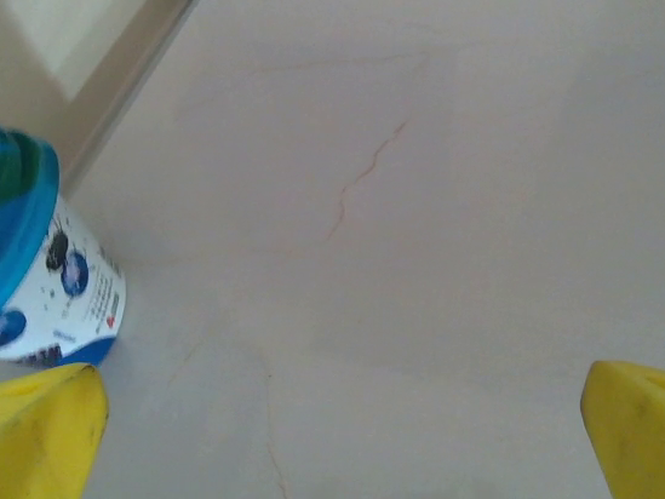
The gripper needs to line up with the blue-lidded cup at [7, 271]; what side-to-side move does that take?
Estimate: 4.6 in left.

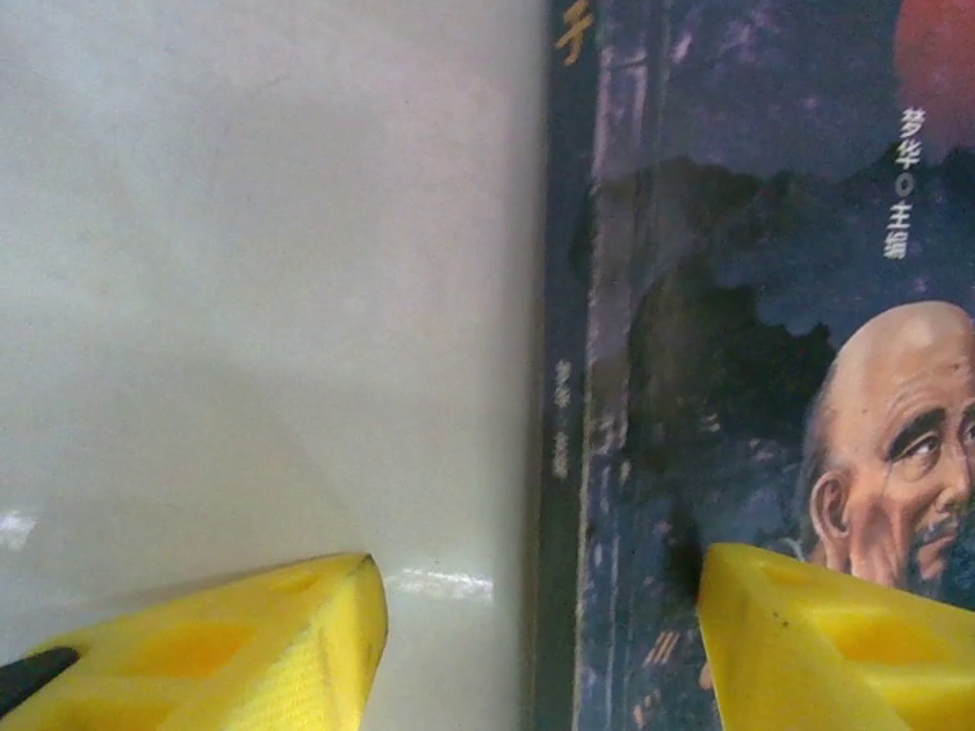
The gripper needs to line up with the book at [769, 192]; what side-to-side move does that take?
Estimate: 1.2 in right.

